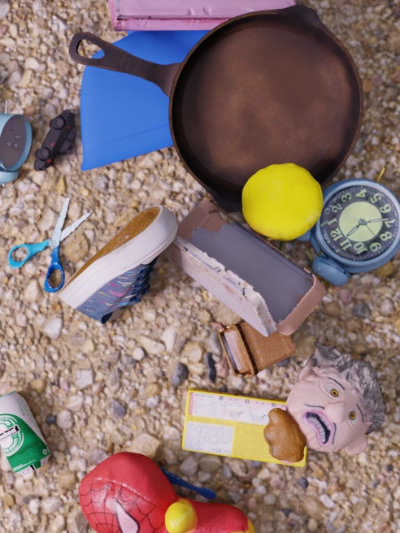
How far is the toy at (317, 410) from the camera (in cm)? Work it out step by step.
Edges: (355, 358), (282, 463)
Physical size across the view ≈ 14.8 cm
Apparent size = √((355 − 282)² + (463 − 358)²) = 128 px
Focal length ≈ 750 px
Distance from the camera = focal length × physical size ÷ apparent size = 750 × 14.8 ÷ 128 = 86.7 cm
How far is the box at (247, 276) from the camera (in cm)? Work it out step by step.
Edges: (180, 222), (307, 317)
Physical size across the view ≈ 18.4 cm
Apparent size = √((307 − 180)² + (317 − 222)²) = 159 px
Distance from the camera = focal length × physical size ÷ apparent size = 750 × 18.4 ÷ 159 = 86.8 cm
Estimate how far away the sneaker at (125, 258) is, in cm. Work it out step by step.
Edges: (77, 311), (176, 216)
Physical size across the view ≈ 16.2 cm
Apparent size = √((176 − 77)² + (311 − 216)²) = 137 px
Distance from the camera = focal length × physical size ÷ apparent size = 750 × 16.2 ÷ 137 = 88.7 cm
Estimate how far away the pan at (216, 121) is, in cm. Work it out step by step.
Edges: (71, 58), (351, 58)
Physical size across the view ≈ 33.6 cm
Apparent size = 351 − 71 = 280 px
Distance from the camera = focal length × physical size ÷ apparent size = 750 × 33.6 ÷ 280 = 90.0 cm
